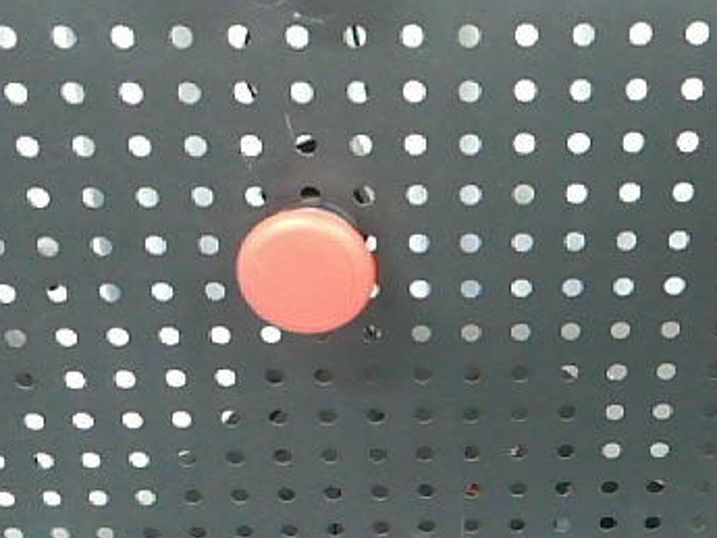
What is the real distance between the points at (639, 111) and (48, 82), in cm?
16.7
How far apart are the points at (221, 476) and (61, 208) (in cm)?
10.4
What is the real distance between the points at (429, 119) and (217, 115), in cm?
6.0
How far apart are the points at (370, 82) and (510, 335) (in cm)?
9.1
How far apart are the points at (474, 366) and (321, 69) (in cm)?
10.6
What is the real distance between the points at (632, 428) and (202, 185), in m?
0.159
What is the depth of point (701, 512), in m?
0.358
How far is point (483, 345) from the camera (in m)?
0.326
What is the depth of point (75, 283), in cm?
31.3
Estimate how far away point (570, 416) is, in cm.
33.8
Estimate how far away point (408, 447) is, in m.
0.342
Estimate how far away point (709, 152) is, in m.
0.297
